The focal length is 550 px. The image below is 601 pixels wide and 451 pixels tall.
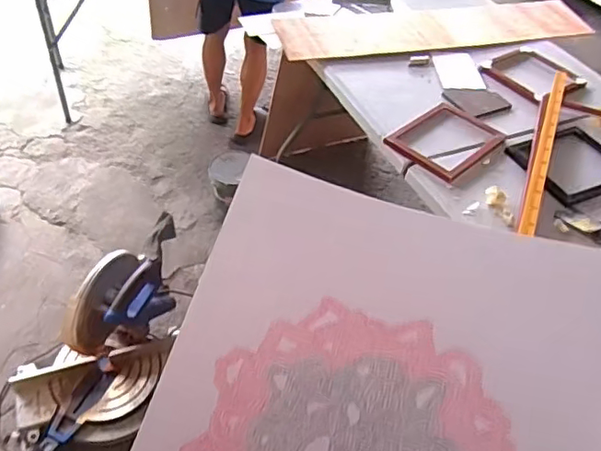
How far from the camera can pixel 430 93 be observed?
1409 millimetres

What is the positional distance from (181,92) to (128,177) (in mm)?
584

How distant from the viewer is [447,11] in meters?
1.663

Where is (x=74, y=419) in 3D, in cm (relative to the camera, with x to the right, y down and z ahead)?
(-57.9, 49.7, 138.4)

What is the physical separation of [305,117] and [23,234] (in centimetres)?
105.9

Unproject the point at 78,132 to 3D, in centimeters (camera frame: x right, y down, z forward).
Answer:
(-94.3, -39.4, 230.0)

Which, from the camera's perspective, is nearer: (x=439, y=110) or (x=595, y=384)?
(x=595, y=384)

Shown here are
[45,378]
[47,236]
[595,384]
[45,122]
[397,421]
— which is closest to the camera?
[595,384]

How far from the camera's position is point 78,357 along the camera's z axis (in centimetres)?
148.9

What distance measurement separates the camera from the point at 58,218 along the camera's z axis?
1.940m

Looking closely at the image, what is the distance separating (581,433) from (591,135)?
1.053 m

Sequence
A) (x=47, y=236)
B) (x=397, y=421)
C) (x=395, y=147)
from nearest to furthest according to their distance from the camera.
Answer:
(x=397, y=421)
(x=395, y=147)
(x=47, y=236)

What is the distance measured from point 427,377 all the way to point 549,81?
118.6 centimetres

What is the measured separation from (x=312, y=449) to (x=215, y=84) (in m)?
1.931

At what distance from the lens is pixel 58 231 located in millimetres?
1898

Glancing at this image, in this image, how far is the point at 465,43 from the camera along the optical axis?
1.579m

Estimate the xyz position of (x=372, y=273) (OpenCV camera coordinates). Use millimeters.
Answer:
(69, 47, 541)

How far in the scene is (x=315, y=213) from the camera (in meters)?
0.545

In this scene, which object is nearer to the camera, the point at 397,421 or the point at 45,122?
the point at 397,421

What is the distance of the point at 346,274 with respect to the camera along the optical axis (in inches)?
21.31

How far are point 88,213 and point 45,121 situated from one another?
2.017ft

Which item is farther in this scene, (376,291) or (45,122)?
(45,122)

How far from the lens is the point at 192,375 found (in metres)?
0.492
